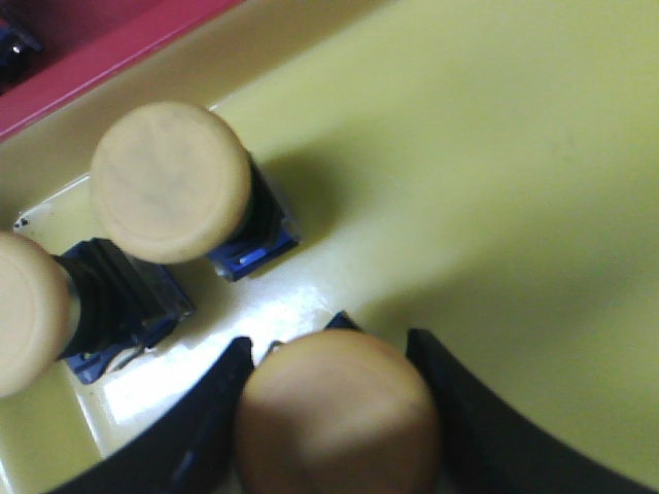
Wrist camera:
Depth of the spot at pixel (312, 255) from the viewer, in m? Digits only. 0.191
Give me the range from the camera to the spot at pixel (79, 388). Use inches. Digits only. 7.7
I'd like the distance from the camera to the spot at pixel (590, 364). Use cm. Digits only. 17.4
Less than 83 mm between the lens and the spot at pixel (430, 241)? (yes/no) No.
